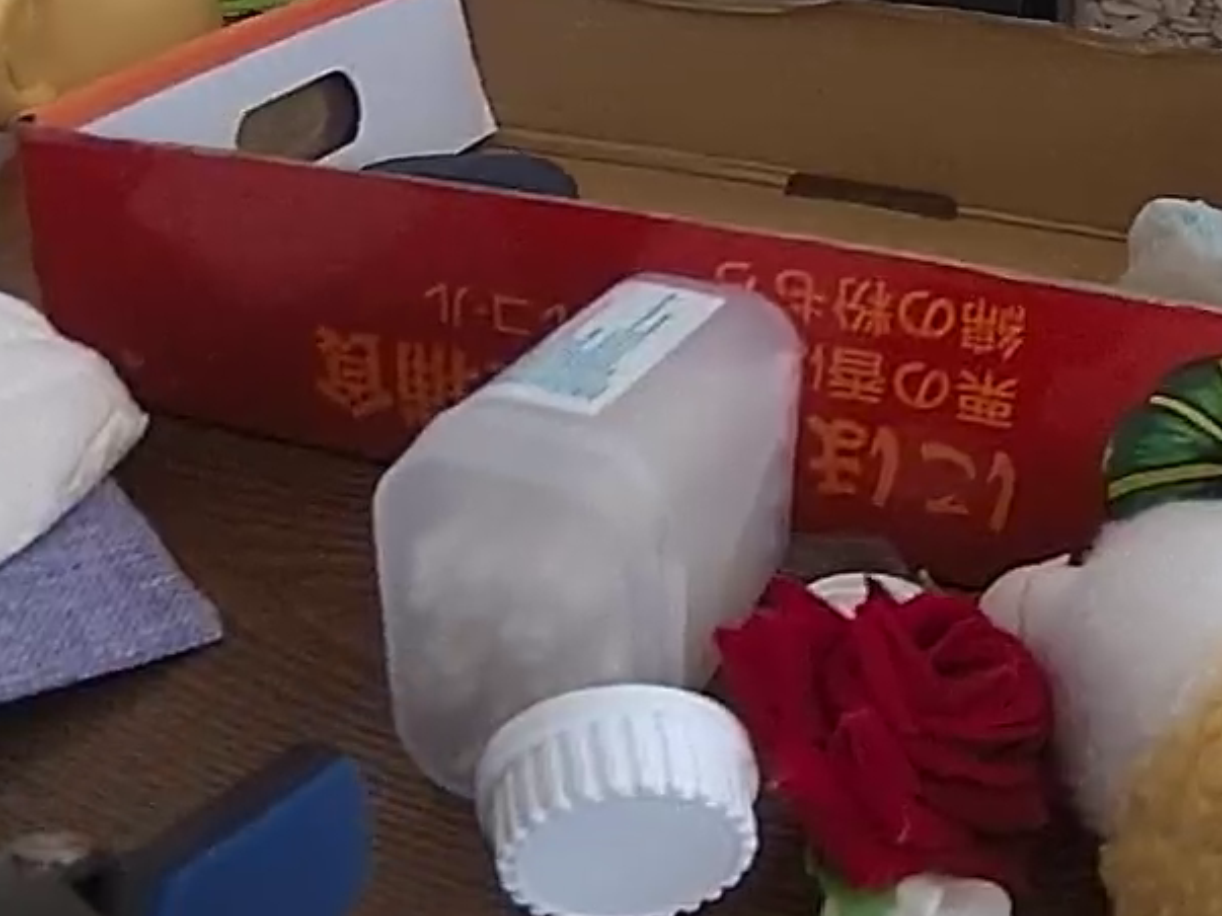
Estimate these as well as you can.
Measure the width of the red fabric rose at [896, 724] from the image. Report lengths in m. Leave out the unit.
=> 0.044
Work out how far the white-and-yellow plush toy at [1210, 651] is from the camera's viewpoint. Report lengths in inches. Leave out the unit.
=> 8.1
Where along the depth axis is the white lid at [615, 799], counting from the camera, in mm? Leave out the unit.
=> 198
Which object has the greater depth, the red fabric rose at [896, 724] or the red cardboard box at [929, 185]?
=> red cardboard box
